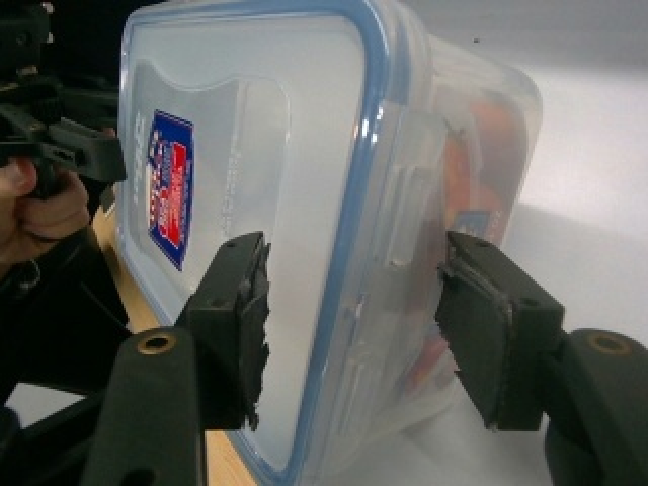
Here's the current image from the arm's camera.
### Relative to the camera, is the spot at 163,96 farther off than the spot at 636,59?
yep

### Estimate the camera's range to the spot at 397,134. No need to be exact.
approx. 80 mm

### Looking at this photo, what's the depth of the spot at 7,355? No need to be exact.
approx. 374 mm

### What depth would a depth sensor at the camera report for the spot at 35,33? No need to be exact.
approx. 251 mm

